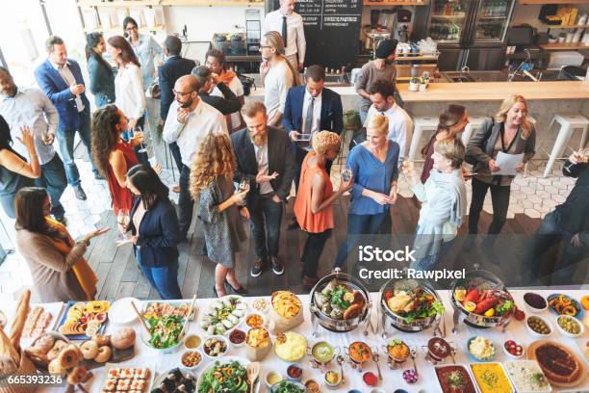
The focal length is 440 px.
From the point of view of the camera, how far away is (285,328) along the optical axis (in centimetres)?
249

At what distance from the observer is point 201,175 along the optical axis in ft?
9.59

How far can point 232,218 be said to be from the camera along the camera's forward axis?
10.3 feet

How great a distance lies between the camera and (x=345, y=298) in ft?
8.13

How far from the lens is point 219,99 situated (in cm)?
401

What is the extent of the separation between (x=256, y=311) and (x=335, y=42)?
525cm

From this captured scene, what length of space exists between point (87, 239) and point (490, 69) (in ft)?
23.2

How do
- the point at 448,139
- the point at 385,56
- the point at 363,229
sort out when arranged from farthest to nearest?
the point at 385,56 > the point at 363,229 > the point at 448,139

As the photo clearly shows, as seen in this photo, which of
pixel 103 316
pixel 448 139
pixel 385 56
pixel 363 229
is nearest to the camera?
pixel 103 316

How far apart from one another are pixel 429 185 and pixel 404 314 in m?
1.13

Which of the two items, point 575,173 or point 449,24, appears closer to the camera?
point 575,173

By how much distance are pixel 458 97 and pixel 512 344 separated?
3480mm

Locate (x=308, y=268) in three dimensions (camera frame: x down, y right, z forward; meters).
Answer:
(0.60, 0.12, 3.69)

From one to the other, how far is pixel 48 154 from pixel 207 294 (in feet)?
6.41

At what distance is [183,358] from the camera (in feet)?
7.73

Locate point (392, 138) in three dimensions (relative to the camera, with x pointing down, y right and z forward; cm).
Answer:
(-50, 83, 376)

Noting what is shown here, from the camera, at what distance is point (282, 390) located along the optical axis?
2.16 meters

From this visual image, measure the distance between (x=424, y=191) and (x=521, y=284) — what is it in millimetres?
1407

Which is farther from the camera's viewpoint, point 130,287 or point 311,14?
point 311,14

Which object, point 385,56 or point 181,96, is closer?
point 181,96

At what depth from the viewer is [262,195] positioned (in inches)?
143

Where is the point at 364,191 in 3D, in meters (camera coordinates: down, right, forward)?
(-0.04, 0.53, 3.35)

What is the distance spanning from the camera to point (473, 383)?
7.39ft
